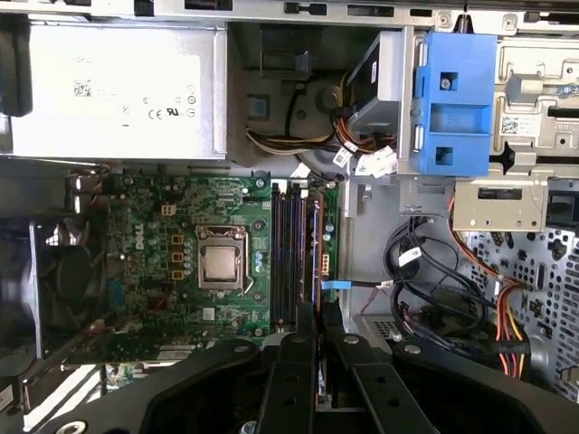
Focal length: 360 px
1. How much is the width of the blue drive caddy? Answer in centimeters. Tell me briefly.
The blue drive caddy: about 4.5 centimetres.
2. How long is the blue drive caddy from one end to the other? Answer in centimeters. Tell me briefly.
Looks like 8.2 centimetres.
3. For the log: distance between the green motherboard at pixel (164, 235) and the blue drive caddy at pixel (457, 100)? Answer in centimeters. Tell me briefly.
About 29.1 centimetres apart.
4. I'd like to know which is nearer the camera: the blue drive caddy or the processor. Tell me briefly.
The blue drive caddy is closest.
5. What depth does the camera see the green motherboard at? Answer in centimeters. Tell me briefly.
36.7 centimetres from the camera.
